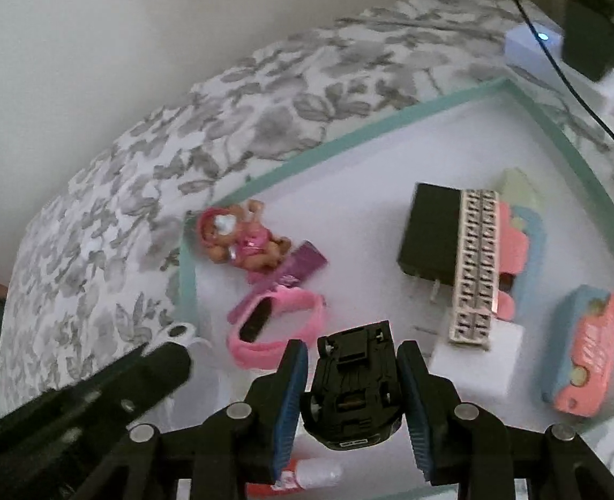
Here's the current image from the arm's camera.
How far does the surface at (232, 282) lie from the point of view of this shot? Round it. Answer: Roughly 0.26 metres
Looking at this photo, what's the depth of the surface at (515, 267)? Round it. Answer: Roughly 0.15 metres
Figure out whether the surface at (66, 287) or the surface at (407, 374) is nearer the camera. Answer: The surface at (407, 374)
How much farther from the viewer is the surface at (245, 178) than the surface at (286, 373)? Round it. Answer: Roughly 0.20 metres
